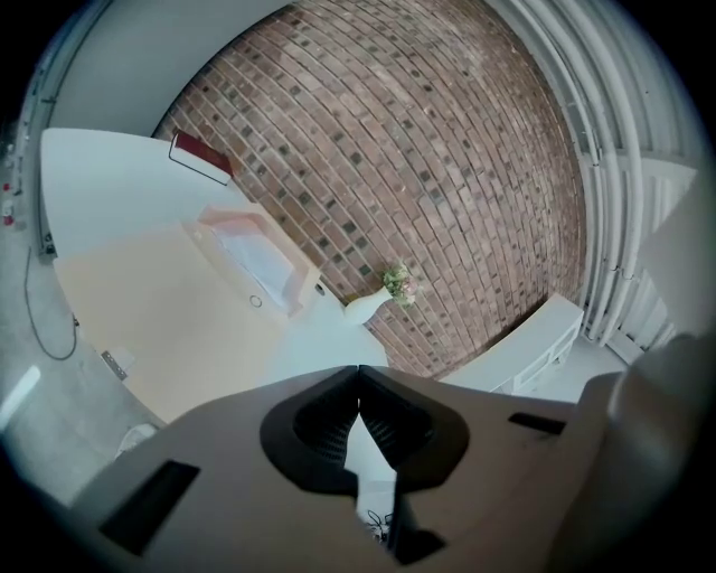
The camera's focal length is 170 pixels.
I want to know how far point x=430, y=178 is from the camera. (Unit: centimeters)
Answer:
64.0cm
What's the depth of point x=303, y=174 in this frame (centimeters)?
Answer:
60.6cm
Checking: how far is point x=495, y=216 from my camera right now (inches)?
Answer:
28.3in
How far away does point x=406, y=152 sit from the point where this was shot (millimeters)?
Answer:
591mm
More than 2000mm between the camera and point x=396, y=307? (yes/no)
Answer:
No
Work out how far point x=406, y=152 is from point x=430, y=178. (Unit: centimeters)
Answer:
15.0cm
